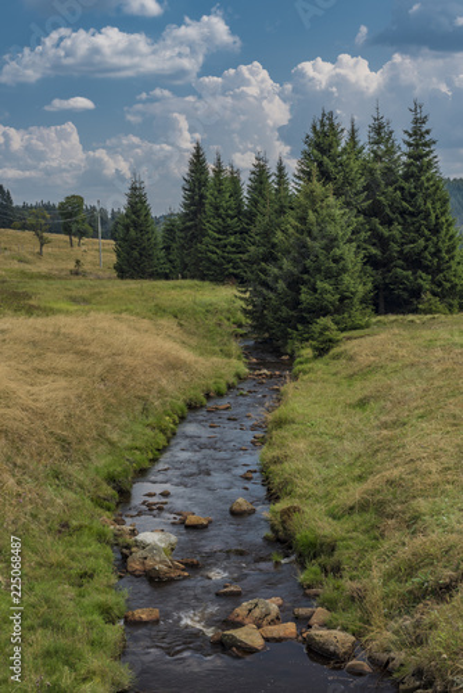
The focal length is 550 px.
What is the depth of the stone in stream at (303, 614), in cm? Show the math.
Opposite edges: (293, 610), (314, 611)
Physical size ≈ 39.0 cm
Size in pixels = √((314 - 293)² + (611 - 610)²) = 21 px
Depth = focal length × physical size / size in pixels = 550 × 39.0 / 21 = 1021.4 cm
